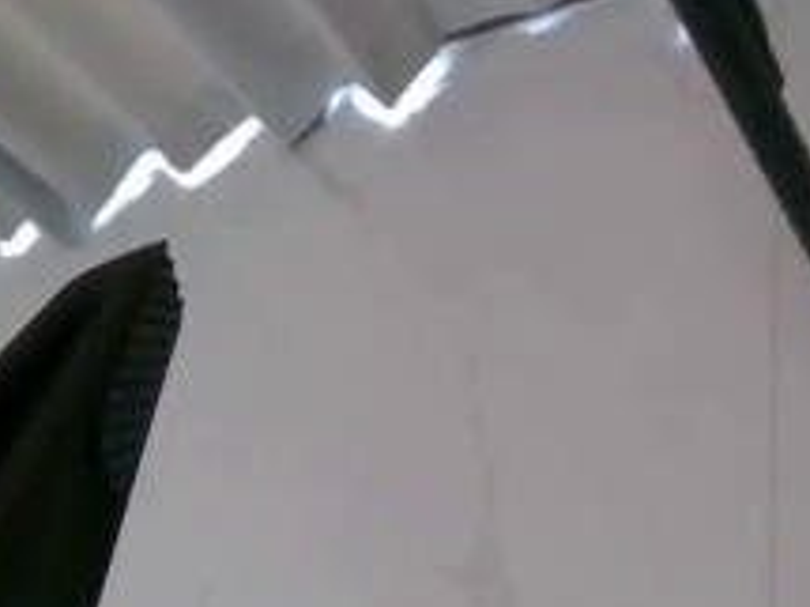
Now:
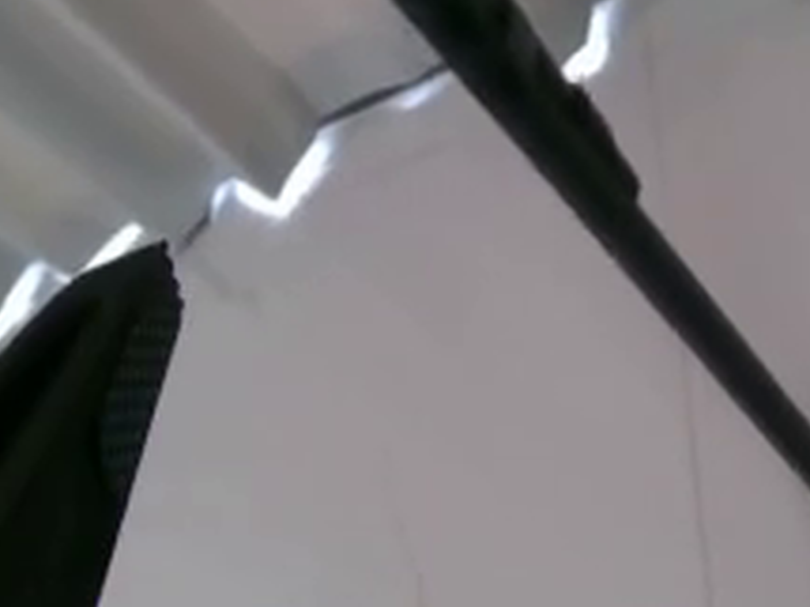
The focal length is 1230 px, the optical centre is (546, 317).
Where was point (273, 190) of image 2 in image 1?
[389, 99]
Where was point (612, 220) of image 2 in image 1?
[758, 110]
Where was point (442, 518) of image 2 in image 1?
[520, 422]
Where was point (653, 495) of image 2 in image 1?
[729, 423]
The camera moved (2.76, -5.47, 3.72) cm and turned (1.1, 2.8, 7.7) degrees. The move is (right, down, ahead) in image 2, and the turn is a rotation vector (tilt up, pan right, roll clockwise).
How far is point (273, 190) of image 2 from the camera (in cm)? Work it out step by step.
In image 1: (389, 99)
Lens distortion: small
Without the rotation = (389, 99) rotated by (-1.1, -2.8, -7.7) degrees = (302, 149)
Disparity in y = 149 - 190 = -41 px
Pixels from centre = 149 - 317 = -168 px
Depth = (focal length × move down - pixels from centre × move ahead) / disparity = (1230 × (-5.47) - (-168) × 3.72) / (-41) = (-6728.1 - (-624.96)) / (-41) = -6103.14 / (-41) = 148.9 cm
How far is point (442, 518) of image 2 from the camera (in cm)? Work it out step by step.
In image 1: (520, 422)
Lens distortion: small
Without the rotation = (520, 422) rotated by (-1.1, -2.8, -7.7) degrees = (476, 453)
Disparity in y = 453 - 518 = -65 px
Pixels from centre = 453 - 317 = 136 px
Depth = (focal length × move down - pixels from centre × move ahead) / disparity = (1230 × (-5.47) - 136 × 3.72) / (-65) = (-6728.1 - 505.92) / (-65) = -7234.02 / (-65) = 111.3 cm
